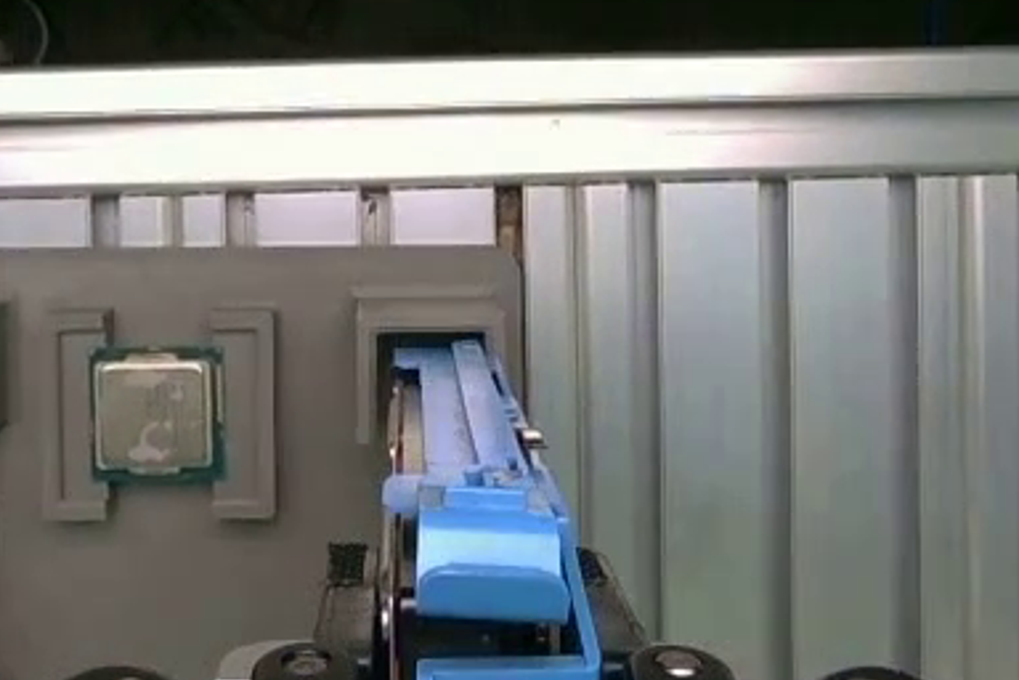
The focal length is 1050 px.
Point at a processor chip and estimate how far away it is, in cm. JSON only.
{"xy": [155, 397], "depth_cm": 29.2}
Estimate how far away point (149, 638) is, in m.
0.306
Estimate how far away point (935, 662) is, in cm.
32.1
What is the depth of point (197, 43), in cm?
113.8
